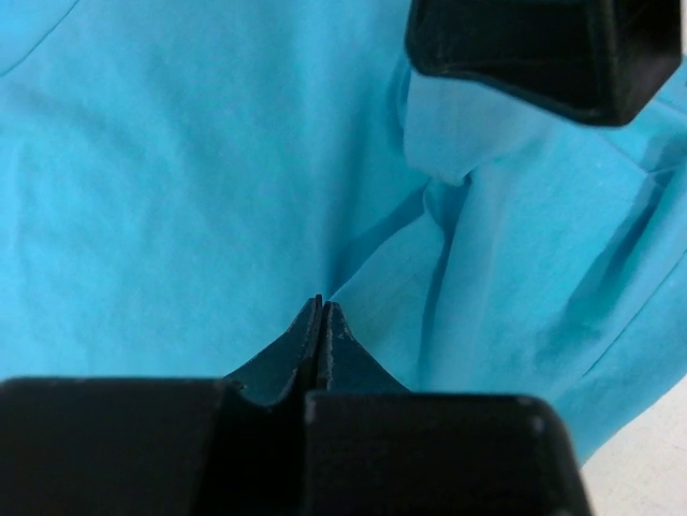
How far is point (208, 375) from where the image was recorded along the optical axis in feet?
0.59

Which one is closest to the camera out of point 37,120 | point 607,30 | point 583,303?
point 607,30

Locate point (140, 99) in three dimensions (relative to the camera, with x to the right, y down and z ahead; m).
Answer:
(-0.079, -0.063, 0.163)

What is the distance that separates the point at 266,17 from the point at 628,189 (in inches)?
6.60

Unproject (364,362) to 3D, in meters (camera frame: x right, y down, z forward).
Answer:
(0.005, 0.022, 0.091)

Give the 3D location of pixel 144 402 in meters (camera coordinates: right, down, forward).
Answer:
(-0.016, 0.011, 0.033)

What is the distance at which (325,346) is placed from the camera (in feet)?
0.33

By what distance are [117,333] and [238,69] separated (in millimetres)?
119

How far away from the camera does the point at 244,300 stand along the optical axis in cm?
17.8

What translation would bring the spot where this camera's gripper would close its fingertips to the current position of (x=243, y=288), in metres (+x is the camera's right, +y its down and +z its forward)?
(-0.036, -0.006, 0.028)

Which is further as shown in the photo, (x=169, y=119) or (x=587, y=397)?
(x=587, y=397)

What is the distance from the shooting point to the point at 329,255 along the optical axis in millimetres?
178

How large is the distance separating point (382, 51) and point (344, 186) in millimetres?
56

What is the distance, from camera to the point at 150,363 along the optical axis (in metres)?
0.18

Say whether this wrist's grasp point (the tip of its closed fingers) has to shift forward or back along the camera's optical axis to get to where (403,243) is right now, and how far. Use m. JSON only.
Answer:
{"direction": "forward", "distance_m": 0.026}

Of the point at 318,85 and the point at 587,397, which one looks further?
the point at 587,397

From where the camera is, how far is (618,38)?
6.6 cm

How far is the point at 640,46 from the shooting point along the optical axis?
0.07m

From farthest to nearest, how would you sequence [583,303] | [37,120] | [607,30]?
[583,303] > [37,120] > [607,30]

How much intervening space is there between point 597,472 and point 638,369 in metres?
0.06

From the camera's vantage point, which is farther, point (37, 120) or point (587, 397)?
point (587, 397)

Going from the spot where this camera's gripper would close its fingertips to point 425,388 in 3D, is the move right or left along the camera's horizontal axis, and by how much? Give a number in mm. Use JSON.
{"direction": "right", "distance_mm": 43}

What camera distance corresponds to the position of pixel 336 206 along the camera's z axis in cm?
17.6

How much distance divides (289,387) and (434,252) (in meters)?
0.12

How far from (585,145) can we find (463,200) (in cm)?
5.9

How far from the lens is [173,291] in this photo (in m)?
0.17

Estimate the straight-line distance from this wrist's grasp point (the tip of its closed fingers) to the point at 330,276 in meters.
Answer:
0.03
